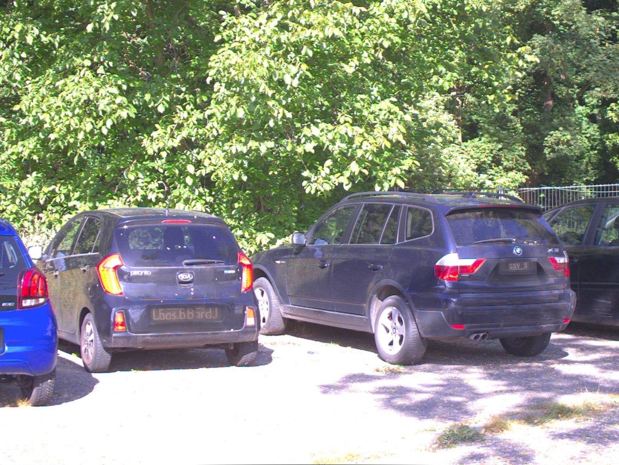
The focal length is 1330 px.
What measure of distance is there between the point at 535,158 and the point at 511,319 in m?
26.3

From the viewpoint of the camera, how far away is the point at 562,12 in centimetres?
3848

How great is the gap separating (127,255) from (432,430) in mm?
3642

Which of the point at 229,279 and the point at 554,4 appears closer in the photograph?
the point at 229,279

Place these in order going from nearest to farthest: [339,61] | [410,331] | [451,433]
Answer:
[451,433] → [410,331] → [339,61]

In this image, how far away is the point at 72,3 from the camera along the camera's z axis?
2024cm

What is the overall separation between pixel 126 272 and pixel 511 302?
143 inches

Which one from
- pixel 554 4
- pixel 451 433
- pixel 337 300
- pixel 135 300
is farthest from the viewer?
pixel 554 4

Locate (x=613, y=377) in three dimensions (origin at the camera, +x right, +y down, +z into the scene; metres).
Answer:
(2.82, 1.34, 12.31)

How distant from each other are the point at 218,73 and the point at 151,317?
911cm

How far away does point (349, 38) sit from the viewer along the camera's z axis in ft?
62.2

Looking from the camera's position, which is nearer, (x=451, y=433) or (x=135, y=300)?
(x=451, y=433)

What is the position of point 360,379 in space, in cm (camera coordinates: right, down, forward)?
(46, 131, 1188)

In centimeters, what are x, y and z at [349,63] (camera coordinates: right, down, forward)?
(60, -247, 1958)

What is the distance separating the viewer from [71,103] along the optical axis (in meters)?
20.3

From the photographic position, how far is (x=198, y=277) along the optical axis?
11884 millimetres

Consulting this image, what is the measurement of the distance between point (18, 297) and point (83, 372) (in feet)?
8.18

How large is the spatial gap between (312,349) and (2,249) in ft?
14.5

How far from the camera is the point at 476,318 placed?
1227 centimetres

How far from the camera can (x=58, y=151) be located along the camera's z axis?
21436mm

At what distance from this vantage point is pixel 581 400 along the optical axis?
35.9 feet

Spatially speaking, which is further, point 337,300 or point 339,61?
point 339,61

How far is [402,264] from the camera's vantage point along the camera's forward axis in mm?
13034
